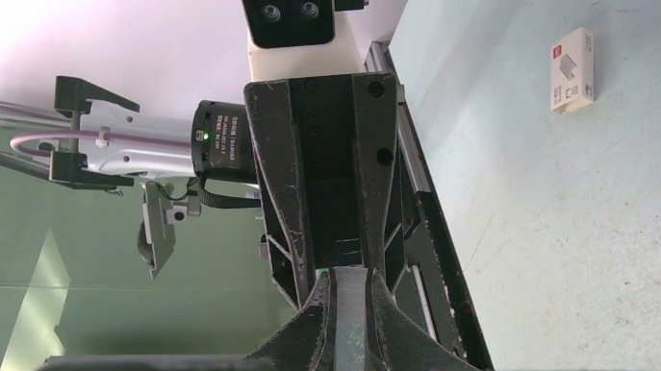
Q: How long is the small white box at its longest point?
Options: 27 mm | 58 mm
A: 58 mm
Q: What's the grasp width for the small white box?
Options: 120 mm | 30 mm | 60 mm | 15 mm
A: 30 mm
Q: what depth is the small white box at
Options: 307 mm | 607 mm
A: 307 mm
